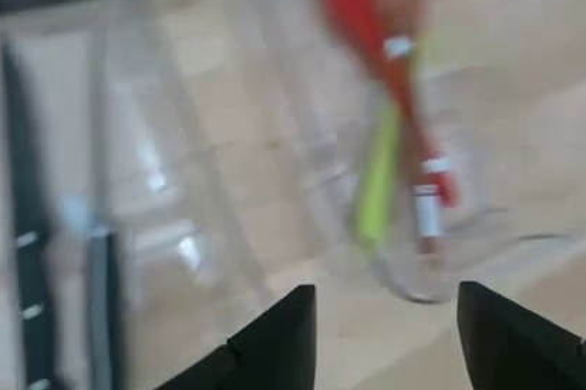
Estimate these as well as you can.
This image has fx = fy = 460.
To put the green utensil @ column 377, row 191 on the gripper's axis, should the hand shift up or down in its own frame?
down
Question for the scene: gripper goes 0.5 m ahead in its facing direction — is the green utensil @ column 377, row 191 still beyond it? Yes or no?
no
